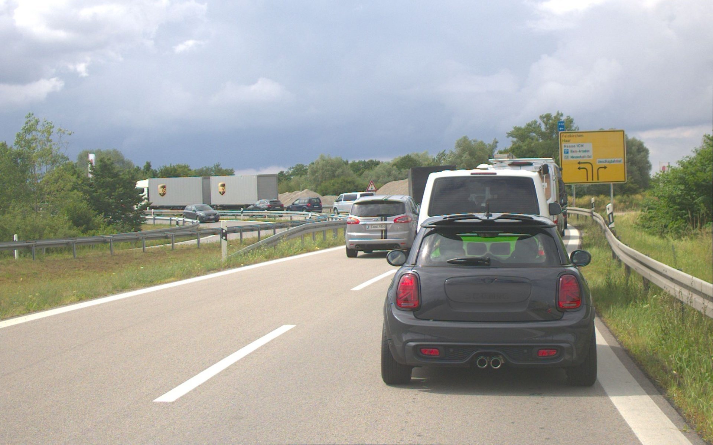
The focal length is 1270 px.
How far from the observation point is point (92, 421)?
881 cm

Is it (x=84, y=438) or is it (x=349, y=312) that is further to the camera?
(x=349, y=312)

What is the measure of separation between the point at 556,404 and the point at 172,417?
2.86 metres

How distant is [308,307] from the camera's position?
18.3m

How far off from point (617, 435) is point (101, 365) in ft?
18.0

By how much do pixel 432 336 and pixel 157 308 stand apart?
356 inches

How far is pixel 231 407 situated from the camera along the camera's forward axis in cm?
950

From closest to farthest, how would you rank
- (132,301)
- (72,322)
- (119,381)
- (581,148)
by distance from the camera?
(119,381)
(72,322)
(132,301)
(581,148)

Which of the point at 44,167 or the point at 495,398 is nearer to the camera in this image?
the point at 495,398

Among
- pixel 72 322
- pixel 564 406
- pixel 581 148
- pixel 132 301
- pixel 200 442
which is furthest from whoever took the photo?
pixel 581 148

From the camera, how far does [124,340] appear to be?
14026 millimetres

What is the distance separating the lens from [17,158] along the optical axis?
7820 centimetres

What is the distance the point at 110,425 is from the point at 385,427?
1887 millimetres

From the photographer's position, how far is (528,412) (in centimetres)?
920

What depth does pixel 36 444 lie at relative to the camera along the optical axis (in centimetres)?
804

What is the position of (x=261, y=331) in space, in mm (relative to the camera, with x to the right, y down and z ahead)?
(-1099, 1333, 15044)

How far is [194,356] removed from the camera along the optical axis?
1261 centimetres

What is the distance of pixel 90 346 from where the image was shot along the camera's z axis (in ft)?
44.5

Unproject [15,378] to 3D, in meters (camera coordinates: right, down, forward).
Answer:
(-2.96, 1.40, 11.14)

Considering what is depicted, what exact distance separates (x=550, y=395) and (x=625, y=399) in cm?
57

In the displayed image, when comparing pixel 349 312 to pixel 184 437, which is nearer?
pixel 184 437

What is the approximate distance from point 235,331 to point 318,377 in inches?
158

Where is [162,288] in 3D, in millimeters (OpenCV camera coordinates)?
(-3390, 1241, 22445)
